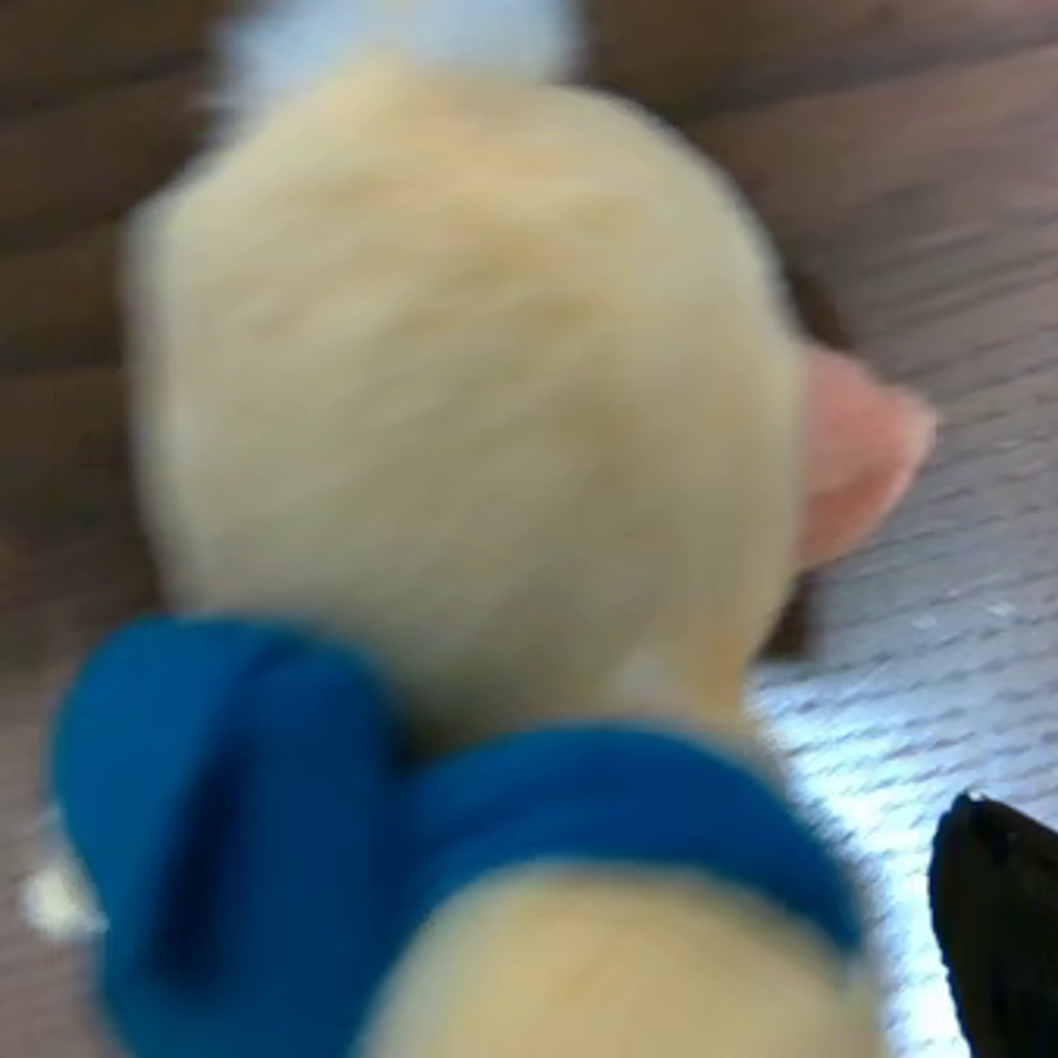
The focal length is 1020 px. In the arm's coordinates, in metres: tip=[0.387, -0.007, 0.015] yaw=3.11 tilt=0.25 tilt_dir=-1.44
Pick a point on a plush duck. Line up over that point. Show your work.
Plush duck: at (439, 837)
Where the gripper would land: (442, 739)
Offset right in the image ≈ 0.002 m
Offset up in the image ≈ 0.025 m (measured parallel to the ground, though from here the point appears below the landing spot)
Image right, in the arm's axes = (cos(yaw), sin(yaw)) = (cos(3.11), sin(3.11)) = (-1.000, 0.032)
Image up, in the arm's axes = (-sin(yaw), cos(yaw)) = (-0.032, -1.000)
Move = offset right * image right + offset up * image up = 0.002 * (-1.000, 0.032) + 0.025 * (-0.032, -1.000) = (-0.003, -0.025) m
Goal = tip + move = (0.387, -0.007) + (-0.003, -0.025) = (0.384, -0.032) m
Length of the move = sqrt((-0.003)^2 + (-0.025)^2) = 0.025 m
Lined up before the move (within 0.02 m)? 0.025 >= 0.02, so no
